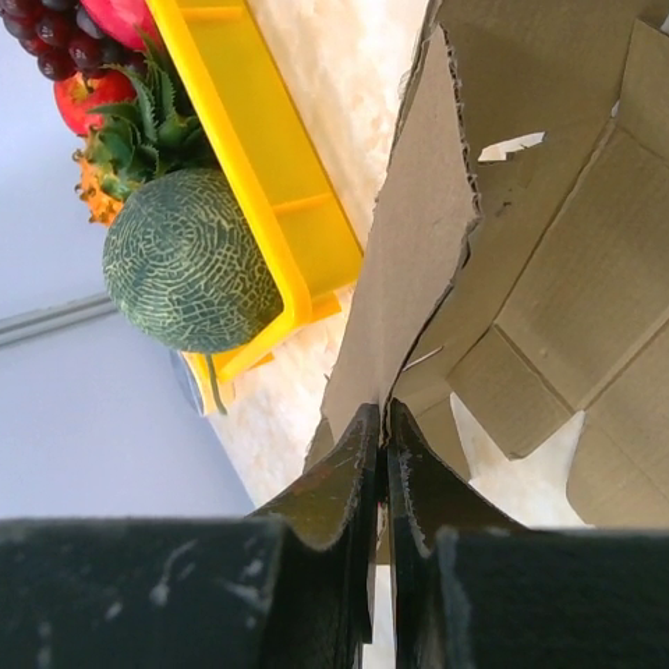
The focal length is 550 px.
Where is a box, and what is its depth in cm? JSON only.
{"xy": [587, 271], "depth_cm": 20.8}
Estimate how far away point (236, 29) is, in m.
0.319
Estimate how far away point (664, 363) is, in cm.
19.9
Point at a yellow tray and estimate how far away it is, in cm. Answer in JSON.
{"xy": [298, 223], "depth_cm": 30.3}
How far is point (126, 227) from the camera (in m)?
0.319
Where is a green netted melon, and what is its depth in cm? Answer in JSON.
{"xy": [187, 278], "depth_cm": 31.1}
